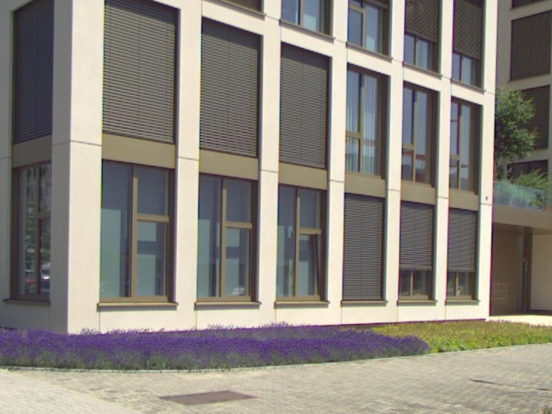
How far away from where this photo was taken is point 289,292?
66.9 ft

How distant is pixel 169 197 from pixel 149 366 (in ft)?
19.7

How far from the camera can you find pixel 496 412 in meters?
10.2

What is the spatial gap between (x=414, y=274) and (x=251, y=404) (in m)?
20.7

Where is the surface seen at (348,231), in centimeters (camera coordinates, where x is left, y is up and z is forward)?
(-203, -71, 2182)

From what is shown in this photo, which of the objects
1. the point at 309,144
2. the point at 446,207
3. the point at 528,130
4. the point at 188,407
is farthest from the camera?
the point at 528,130

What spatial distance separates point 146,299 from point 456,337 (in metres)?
7.74

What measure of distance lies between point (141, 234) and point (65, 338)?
5.14 metres

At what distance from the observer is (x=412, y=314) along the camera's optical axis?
23.6 m

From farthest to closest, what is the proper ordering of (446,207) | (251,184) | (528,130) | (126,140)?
(528,130)
(446,207)
(251,184)
(126,140)

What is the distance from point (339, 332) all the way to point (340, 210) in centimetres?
476

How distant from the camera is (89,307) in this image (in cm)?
1520

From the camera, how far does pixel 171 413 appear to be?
28.4 feet

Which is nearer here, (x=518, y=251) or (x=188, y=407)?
(x=188, y=407)

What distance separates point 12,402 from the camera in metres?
8.78

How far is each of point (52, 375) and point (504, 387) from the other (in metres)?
7.16

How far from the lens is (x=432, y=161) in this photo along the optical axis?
25.3 meters

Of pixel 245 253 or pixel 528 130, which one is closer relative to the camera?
pixel 245 253

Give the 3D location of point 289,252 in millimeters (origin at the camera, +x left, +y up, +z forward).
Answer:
(-358, -1189, 20495)

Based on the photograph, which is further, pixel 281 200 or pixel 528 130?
pixel 528 130

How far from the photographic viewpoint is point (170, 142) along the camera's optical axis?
1727cm

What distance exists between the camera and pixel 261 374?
1221 centimetres

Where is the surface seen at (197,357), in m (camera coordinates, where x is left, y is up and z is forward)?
(1.31, -2.42, 12.32)
